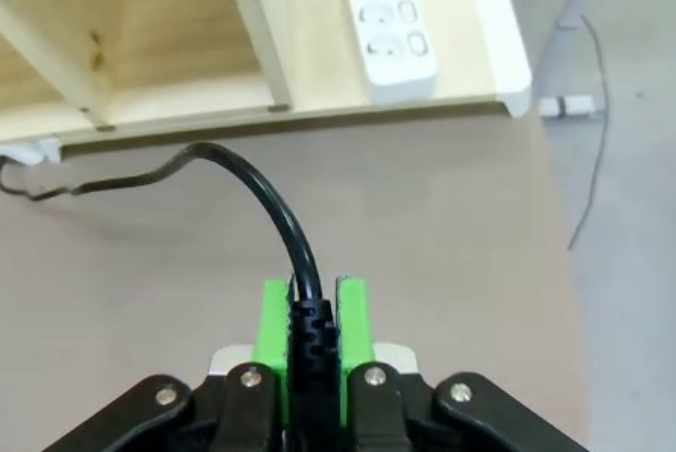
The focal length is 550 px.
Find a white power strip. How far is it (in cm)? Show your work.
Pixel: (395, 44)
Opposite edges: (356, 32), (421, 17)
Span in pixels = √((421 − 356)² + (32 − 17)²) = 67 px
True span ≈ 6.8 cm
Distance from the camera = focal length × true span ÷ span in pixels = 550 × 6.8 ÷ 67 = 55.8 cm
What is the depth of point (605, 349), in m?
1.236
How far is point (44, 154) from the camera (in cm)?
63.4
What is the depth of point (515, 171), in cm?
55.1
